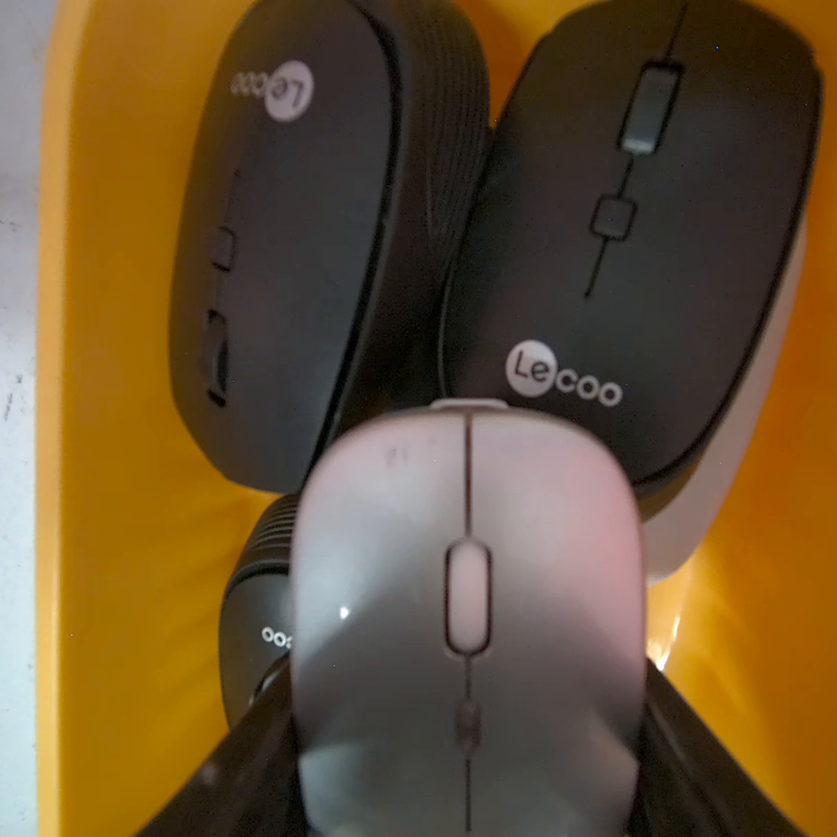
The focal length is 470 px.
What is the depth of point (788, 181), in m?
0.08
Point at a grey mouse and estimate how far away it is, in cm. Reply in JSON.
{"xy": [469, 580], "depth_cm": 8.2}
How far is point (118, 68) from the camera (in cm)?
8.5
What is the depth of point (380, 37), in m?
0.08
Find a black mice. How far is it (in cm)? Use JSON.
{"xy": [295, 252], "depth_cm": 8.2}
